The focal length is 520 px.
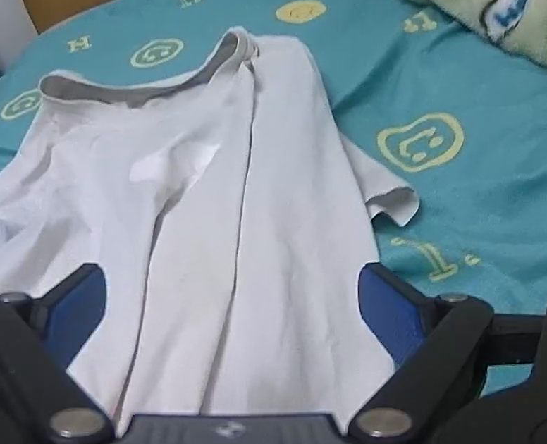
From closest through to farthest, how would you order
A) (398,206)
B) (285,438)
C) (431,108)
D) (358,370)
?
1. (285,438)
2. (358,370)
3. (398,206)
4. (431,108)

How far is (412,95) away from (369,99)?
4.2 centimetres

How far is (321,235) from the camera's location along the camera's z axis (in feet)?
1.033

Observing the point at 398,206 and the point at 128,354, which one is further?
the point at 398,206

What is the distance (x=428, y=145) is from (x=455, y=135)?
2.4 centimetres

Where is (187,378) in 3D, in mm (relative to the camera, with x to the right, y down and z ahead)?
(-43, 82, 262)

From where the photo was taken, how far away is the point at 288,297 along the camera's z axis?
286 mm

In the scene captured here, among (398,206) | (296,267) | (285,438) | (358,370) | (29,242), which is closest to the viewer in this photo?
(285,438)

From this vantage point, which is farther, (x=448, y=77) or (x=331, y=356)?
(x=448, y=77)

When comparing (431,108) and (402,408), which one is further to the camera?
(431,108)

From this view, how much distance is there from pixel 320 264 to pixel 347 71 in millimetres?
279

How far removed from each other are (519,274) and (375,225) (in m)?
0.104

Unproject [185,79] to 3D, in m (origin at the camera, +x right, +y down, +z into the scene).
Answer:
(-0.091, -0.146, 0.521)

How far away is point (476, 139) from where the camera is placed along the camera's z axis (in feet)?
1.326

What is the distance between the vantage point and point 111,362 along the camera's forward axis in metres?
0.287

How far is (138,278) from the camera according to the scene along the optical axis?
1.075ft

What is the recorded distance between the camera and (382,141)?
17.37 inches

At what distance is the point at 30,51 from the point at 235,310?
0.815 m

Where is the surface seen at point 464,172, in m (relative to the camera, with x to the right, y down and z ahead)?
(0.146, -0.035, 0.382)

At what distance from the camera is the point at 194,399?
0.823 ft

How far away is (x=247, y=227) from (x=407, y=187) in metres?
0.110

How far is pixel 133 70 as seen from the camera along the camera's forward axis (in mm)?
648

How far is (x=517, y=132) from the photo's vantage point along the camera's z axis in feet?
1.272
